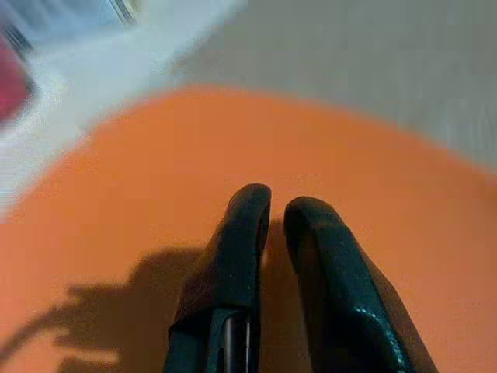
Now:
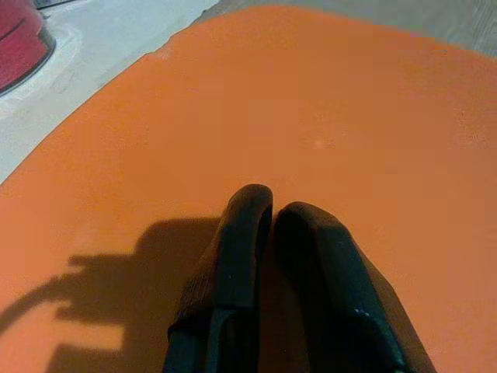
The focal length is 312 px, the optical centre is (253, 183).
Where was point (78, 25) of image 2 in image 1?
[64, 71]
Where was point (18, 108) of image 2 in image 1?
[3, 153]
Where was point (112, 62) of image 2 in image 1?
[95, 108]
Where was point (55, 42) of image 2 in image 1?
[41, 88]
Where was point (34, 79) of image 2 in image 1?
[20, 124]
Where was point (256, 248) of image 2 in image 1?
on the gripper
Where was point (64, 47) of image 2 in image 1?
[50, 93]
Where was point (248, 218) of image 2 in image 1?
on the gripper
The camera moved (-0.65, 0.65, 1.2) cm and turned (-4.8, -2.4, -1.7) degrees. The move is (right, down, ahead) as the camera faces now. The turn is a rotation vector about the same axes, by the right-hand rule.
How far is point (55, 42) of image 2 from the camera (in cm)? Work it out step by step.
In image 1: (41, 88)
Lens distortion: small
Without the rotation = (41, 88) rotated by (4.8, 2.4, 1.7) degrees = (57, 56)
Disparity in y = 56 - 42 = 14 px
Pixels from centre = 56 - 183 = -127 px
Depth = (focal length · move down - pixels from centre · move ahead) / disparity = (312 · 0.65 - (-127) · 1.2) / 14 = (202.8 - (-152.4)) / 14 = 355.2 / 14 = 25.4 cm
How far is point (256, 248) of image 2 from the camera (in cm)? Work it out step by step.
In image 1: it moves with the camera, so can't triangulate
Depth by eye ≈ 6.9 cm
